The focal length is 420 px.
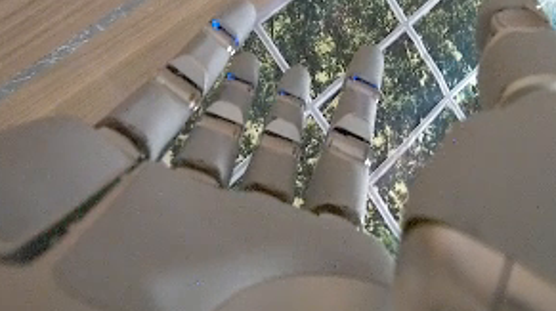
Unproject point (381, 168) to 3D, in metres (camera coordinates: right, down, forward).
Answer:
(0.151, 0.016, 0.616)

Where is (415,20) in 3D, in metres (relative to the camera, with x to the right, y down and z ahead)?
(0.216, -0.197, 0.634)

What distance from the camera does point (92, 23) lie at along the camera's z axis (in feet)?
0.899

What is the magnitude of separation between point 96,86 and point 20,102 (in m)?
0.086

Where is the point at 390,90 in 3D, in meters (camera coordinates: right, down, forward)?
(0.169, -0.092, 0.621)

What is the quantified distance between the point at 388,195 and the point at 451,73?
21.4 centimetres

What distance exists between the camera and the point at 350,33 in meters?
0.606

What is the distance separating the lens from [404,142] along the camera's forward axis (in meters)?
0.627

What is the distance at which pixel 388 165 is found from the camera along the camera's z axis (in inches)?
24.40

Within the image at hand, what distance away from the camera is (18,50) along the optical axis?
0.242 m

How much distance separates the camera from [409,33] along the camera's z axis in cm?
63.1

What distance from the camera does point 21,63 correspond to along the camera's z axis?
259 mm

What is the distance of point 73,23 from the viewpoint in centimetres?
25.6

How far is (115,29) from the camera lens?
30.8 centimetres

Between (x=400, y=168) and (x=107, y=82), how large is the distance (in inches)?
16.36
